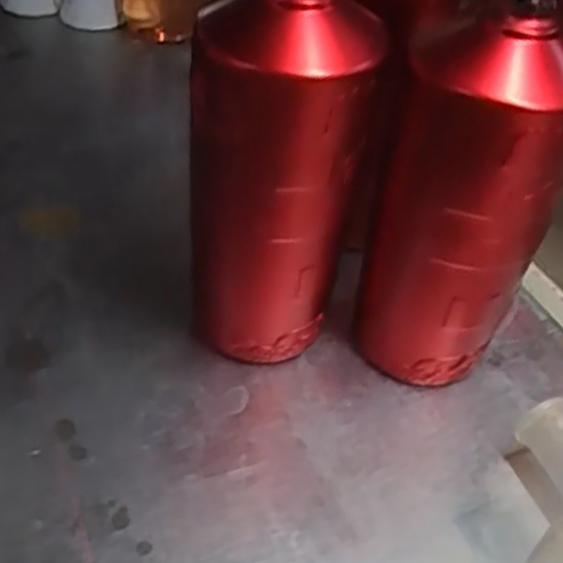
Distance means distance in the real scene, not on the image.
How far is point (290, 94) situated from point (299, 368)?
0.173 m

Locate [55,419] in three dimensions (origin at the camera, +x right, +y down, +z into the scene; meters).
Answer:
(-0.112, 0.069, 0.368)

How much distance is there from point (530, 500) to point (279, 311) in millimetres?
153

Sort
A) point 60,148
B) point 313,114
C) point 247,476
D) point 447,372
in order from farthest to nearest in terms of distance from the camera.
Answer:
point 60,148 > point 447,372 > point 247,476 > point 313,114

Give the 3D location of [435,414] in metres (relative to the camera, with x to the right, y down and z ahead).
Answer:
(0.082, 0.071, 0.397)

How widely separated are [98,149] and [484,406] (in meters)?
0.327

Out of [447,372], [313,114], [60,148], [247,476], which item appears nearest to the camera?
[313,114]

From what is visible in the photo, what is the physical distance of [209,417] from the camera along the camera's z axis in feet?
1.242

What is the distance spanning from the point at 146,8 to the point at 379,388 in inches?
22.29

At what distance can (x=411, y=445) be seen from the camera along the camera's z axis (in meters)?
0.380

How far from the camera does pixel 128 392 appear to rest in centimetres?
38.7

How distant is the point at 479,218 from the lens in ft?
1.055

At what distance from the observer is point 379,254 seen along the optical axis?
372 mm

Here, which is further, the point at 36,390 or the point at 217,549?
the point at 36,390

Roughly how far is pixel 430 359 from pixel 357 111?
0.148 m

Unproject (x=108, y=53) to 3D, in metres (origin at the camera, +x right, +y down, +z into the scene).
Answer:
(-0.165, -0.218, 0.693)

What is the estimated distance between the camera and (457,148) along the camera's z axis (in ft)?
1.034

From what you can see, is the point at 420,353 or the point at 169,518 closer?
the point at 169,518

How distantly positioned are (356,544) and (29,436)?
0.164m

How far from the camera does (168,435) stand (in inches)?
14.53

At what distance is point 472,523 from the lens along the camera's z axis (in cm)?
35.2

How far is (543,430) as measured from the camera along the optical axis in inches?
14.04
